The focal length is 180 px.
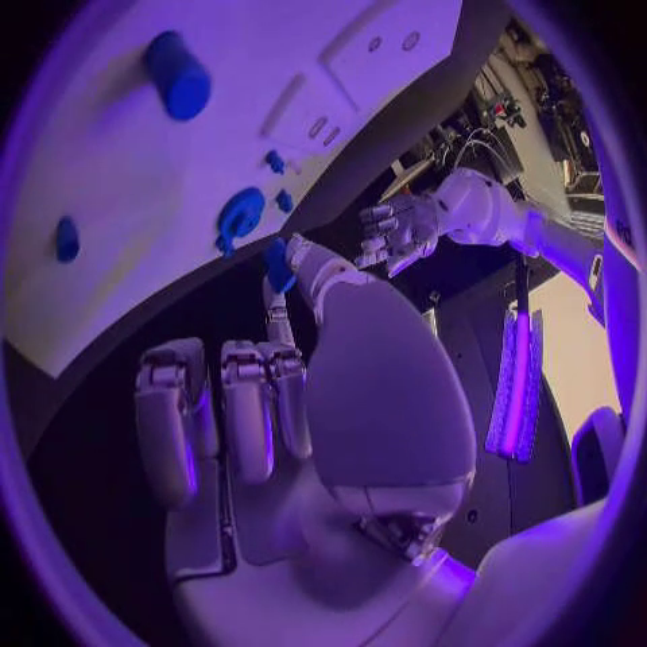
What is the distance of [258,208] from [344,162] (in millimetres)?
197

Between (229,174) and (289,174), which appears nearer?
(229,174)

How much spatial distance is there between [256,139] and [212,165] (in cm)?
4.1

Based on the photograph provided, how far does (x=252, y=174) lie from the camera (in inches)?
5.99

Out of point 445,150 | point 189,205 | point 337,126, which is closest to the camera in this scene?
point 189,205

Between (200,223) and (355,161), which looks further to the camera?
(355,161)

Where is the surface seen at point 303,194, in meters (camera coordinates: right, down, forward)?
(-0.025, -0.182, 0.291)

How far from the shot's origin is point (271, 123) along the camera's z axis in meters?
0.11

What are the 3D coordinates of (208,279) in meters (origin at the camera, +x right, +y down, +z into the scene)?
(-0.198, -0.063, 0.287)

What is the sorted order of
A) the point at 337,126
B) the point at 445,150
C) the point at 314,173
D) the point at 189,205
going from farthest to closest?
the point at 445,150 → the point at 314,173 → the point at 337,126 → the point at 189,205

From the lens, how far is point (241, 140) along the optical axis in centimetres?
10.5

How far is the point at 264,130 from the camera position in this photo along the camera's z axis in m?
0.11

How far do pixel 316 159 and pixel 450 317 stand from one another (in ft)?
8.24

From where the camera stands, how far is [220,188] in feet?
0.43

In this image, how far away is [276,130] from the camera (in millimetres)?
113

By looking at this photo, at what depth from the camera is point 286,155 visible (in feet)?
0.53

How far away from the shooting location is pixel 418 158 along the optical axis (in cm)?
111.8

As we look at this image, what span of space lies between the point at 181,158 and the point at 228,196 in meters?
0.08

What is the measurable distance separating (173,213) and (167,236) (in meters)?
0.02

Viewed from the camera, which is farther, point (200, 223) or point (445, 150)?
point (445, 150)

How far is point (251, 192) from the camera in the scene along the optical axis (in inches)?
6.49

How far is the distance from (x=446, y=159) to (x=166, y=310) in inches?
63.36

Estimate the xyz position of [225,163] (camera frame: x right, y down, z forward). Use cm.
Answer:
(-7.5, -10.3, 11.4)
